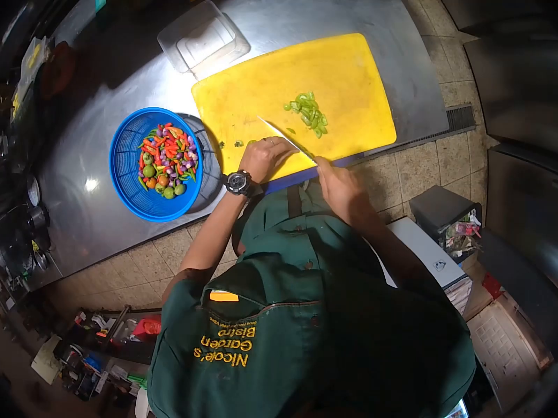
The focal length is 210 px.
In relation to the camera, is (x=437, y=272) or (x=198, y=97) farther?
(x=437, y=272)

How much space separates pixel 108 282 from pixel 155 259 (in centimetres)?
101.6

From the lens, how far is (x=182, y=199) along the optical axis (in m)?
0.51

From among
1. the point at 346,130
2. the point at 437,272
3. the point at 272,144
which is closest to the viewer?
the point at 272,144

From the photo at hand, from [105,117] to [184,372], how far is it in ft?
2.27

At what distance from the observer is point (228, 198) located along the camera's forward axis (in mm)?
428

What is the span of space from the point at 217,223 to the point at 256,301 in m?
0.20

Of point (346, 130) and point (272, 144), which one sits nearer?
point (272, 144)

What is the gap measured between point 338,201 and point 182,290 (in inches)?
11.96

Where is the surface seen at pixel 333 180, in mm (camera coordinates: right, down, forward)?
(98, -51, 376)

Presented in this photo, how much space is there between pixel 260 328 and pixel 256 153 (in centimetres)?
31.3

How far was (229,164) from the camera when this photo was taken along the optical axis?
1.646 feet

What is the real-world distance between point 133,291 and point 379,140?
2461 mm

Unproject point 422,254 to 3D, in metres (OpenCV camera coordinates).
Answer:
(0.772, 0.243, 0.946)

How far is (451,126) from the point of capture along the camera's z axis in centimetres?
113.5

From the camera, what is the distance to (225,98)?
44.3 cm

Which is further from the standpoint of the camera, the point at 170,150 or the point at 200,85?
the point at 170,150

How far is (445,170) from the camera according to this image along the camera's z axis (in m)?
1.26

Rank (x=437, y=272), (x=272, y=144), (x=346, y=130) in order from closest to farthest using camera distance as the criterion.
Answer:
(x=272, y=144) < (x=346, y=130) < (x=437, y=272)

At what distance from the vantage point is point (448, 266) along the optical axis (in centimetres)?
83.8

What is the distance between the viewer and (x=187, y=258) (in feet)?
1.21

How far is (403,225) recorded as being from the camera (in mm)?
1181

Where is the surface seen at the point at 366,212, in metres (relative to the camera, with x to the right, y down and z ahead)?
(0.157, 0.006, 0.363)
